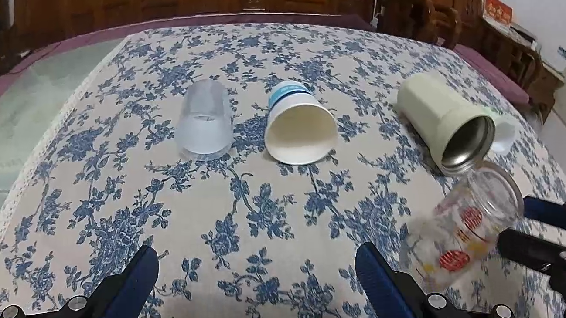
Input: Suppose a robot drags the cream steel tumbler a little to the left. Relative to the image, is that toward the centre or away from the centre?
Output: toward the centre
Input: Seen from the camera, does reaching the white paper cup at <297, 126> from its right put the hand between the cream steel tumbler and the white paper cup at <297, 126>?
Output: yes
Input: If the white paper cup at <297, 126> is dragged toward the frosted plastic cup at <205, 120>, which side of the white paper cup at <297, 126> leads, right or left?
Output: left
